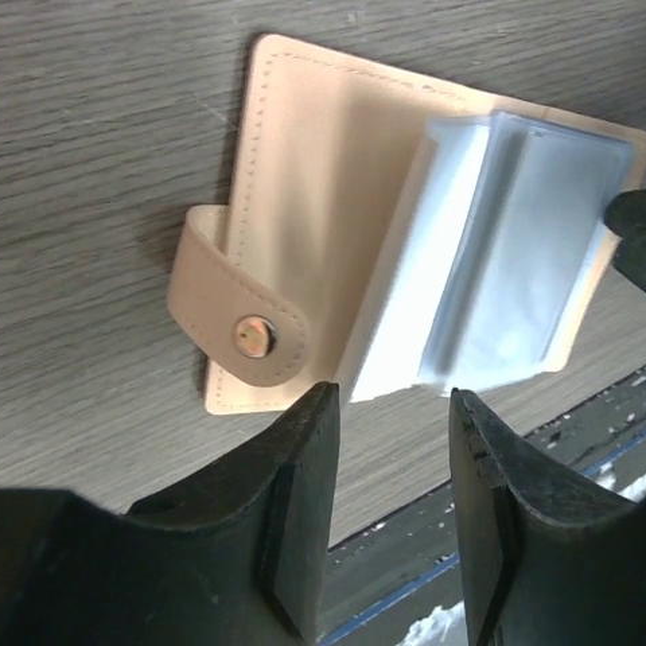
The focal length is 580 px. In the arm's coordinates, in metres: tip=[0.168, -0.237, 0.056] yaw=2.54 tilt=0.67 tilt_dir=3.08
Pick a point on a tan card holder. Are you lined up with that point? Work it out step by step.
Tan card holder: at (276, 256)
Going straight down, the gripper lands at: (320, 329)
Offset right in the image ~ -0.011 m
Offset up in the image ~ 0.027 m
Image right, in the arm's axes = (cos(yaw), sin(yaw)) = (cos(2.54), sin(2.54)) = (-0.824, 0.566)
Image up, in the arm's axes = (-sin(yaw), cos(yaw)) = (-0.566, -0.824)
Move = offset right * image right + offset up * image up = -0.011 * (-0.824, 0.566) + 0.027 * (-0.566, -0.824) = (-0.006, -0.028) m
New position = tip + move = (0.168, -0.237) + (-0.006, -0.028) = (0.162, -0.265) m
Length of the move = sqrt((-0.006)**2 + (-0.028)**2) = 0.029 m
Lined up (within 0.02 m)? 0.029 >= 0.02, so no
